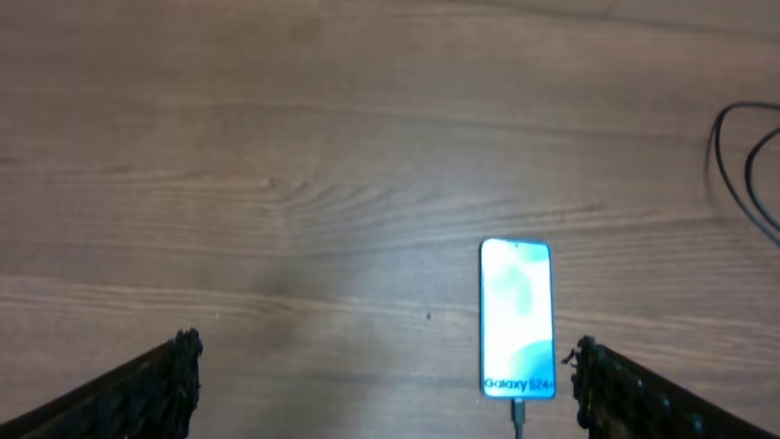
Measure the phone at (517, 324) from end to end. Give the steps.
Physical span: about 15.8 cm
Edge pixels: (516, 240), (518, 397)
Apparent span = sqrt((518 - 516)^2 + (397 - 240)^2) = 157 px
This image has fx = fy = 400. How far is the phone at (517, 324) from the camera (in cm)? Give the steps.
Depth = focal length * physical span / apparent span = 400 * 15.8 / 157 = 40.3 cm
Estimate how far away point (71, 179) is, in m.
0.41
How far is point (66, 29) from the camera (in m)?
0.45
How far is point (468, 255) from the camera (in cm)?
42.4
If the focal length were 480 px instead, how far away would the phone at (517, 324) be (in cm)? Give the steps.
Depth = focal length * physical span / apparent span = 480 * 15.8 / 157 = 48.3 cm
